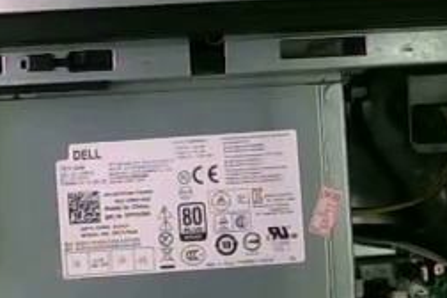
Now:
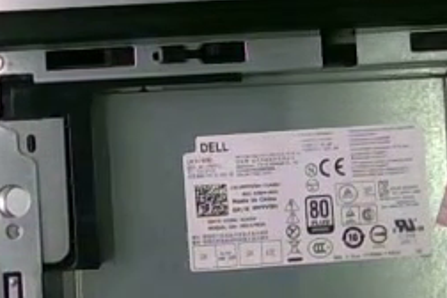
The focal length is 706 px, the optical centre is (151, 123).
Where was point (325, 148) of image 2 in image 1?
[198, 155]
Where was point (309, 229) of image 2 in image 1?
[182, 236]
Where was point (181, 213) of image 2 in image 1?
[54, 220]
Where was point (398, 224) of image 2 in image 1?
[271, 231]
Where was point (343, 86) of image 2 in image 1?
[215, 93]
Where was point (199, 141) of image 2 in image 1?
[72, 148]
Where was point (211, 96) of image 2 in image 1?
[85, 104]
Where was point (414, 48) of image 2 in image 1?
[283, 56]
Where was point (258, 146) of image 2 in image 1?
[131, 153]
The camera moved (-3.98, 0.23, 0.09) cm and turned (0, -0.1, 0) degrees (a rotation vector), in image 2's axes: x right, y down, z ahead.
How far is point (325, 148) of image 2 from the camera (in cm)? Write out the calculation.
Match in image 1: (198, 155)
Lens distortion: small
Corrected for the turn = (198, 155) rotated by (0, 0.1, 0) degrees = (199, 155)
Parallax in x = 199 - 325 = -126 px
Pixels from centre = 199 - 151 = 48 px
Depth = (focal length * move right - pixels from centre * move ahead) / parallax = (706 * (-3.98) - 48 * 0.09) / (-126) = (-2809.88 - 4.32) / (-126) = -2814.2 / (-126) = 22.3 cm
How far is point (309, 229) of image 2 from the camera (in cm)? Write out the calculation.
Match in image 1: (182, 236)
Lens distortion: small
Corrected for the turn = (182, 236) rotated by (0, 0.1, 0) degrees = (183, 236)
Parallax in x = 183 - 309 = -126 px
Pixels from centre = 183 - 151 = 32 px
Depth = (focal length * move right - pixels from centre * move ahead) / parallax = (706 * (-3.98) - 32 * 0.09) / (-126) = (-2809.88 - 2.88) / (-126) = -2812.76 / (-126) = 22.3 cm
